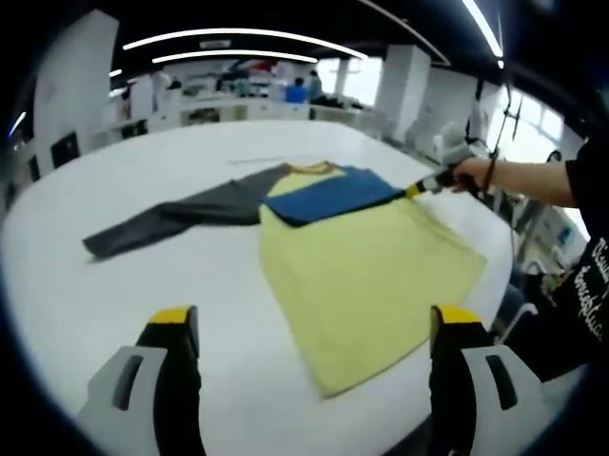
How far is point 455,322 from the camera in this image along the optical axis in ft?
0.225

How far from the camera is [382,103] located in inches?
152.27

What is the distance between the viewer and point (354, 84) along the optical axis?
4.525m

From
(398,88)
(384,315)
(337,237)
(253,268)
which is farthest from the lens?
(398,88)

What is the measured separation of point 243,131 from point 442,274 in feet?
2.640

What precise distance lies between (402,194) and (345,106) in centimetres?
280.1

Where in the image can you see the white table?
(114,286)

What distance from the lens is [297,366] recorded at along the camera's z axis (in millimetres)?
142

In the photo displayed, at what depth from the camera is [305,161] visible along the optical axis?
0.521m

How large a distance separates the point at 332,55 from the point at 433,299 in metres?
6.792

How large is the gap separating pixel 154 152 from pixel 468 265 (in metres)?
0.883

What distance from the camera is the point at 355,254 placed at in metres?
0.265

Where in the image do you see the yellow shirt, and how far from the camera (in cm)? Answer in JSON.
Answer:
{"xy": [366, 271], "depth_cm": 24.3}

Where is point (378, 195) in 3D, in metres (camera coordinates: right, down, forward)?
(0.135, -0.057, 0.397)

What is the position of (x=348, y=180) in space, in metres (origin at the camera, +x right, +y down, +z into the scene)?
(0.081, -0.094, 0.440)

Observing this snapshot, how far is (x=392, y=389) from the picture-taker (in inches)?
4.96

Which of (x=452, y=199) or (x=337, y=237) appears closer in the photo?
(x=337, y=237)

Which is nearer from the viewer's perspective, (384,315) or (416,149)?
(384,315)

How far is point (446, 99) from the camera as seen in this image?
9.947ft
